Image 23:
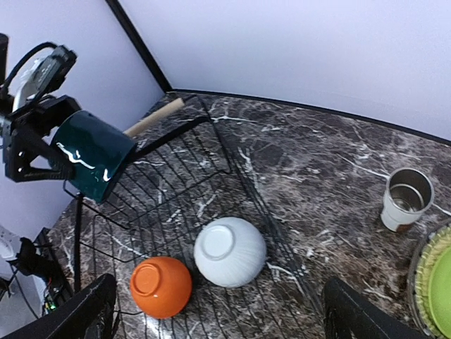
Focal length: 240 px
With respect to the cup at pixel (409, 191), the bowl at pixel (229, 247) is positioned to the left in the frame.
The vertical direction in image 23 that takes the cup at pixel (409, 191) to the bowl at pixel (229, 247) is down.
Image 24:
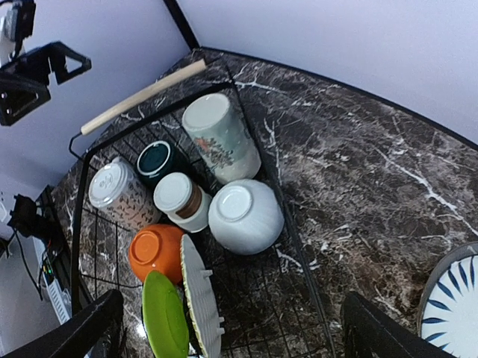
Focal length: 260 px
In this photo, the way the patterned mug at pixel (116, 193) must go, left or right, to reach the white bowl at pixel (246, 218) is right.
